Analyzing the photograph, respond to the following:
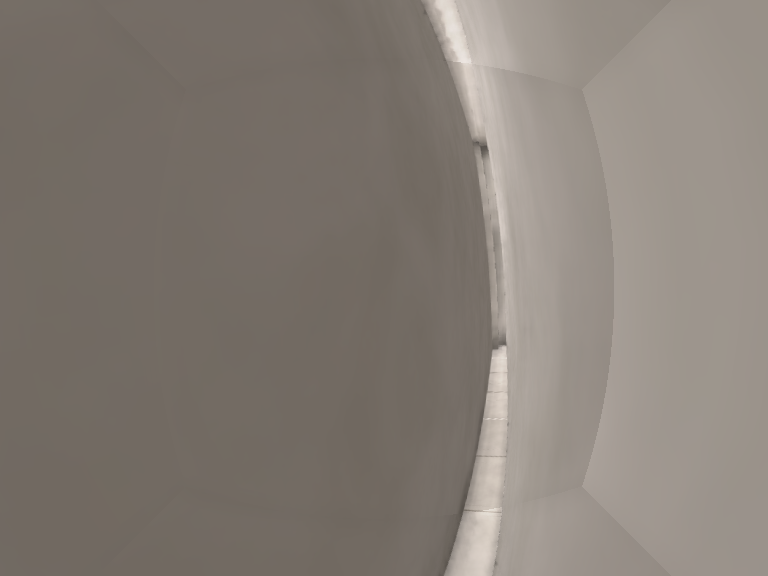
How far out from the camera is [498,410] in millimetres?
1944

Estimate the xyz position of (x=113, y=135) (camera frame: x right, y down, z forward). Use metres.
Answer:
(-0.111, -0.062, 0.071)

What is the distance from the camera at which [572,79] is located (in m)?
0.098

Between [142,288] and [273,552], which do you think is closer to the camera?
[142,288]

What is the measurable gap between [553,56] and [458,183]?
3.452ft

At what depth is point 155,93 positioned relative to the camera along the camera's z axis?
0.280 feet

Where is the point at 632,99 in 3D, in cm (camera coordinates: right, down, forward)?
(7.8, -5.9, 5.4)

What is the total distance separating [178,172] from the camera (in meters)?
0.106

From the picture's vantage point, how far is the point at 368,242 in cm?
29.5

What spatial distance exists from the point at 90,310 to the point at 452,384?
2.410 feet

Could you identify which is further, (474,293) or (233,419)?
(474,293)

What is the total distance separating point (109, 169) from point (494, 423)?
2.150 metres

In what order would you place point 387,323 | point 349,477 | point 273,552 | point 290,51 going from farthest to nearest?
1. point 387,323
2. point 349,477
3. point 290,51
4. point 273,552

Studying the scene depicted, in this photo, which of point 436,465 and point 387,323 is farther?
point 436,465

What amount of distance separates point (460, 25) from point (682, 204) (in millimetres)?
2041

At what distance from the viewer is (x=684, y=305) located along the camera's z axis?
4.8 centimetres

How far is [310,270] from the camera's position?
20.3cm

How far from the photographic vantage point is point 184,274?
11.1cm

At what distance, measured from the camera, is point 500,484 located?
3.834 feet

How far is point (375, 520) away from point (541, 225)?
1.268ft

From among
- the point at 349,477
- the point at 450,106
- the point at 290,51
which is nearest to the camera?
the point at 290,51

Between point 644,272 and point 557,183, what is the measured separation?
0.143m

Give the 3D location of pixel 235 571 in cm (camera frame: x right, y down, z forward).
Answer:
(-8.6, 16.4, 9.6)
